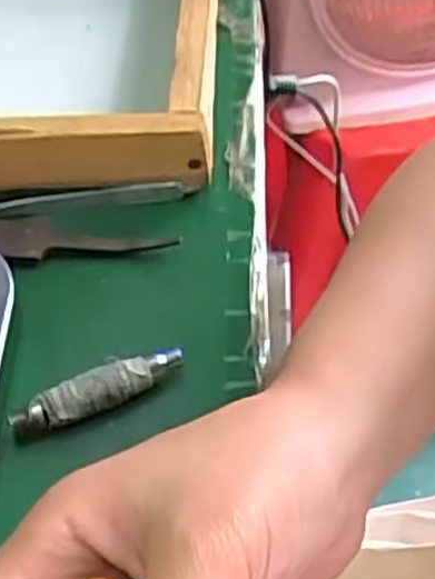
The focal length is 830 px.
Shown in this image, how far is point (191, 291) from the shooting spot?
0.366 metres

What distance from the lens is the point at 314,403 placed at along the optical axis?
0.706 ft

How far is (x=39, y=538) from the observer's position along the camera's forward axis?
0.189m

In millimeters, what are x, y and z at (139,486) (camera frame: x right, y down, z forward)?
(-18, 46, 190)

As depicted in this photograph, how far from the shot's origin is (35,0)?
52.5 centimetres

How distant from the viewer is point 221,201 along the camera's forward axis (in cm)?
40.3

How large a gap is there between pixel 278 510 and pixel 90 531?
0.145ft

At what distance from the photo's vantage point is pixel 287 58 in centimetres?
90.9

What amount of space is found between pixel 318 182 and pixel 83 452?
69.8cm

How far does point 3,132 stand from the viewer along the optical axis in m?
0.381

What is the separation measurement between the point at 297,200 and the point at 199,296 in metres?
0.620

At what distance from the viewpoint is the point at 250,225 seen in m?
0.394

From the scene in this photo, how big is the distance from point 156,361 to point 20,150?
0.431 feet

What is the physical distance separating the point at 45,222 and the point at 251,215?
9.6cm

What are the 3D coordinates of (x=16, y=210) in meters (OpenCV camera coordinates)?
(-0.096, -0.037, 0.392)

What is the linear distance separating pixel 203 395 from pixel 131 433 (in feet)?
0.106

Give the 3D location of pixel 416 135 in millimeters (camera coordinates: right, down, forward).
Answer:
(210, -162, 966)

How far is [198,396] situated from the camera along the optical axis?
1.075 feet
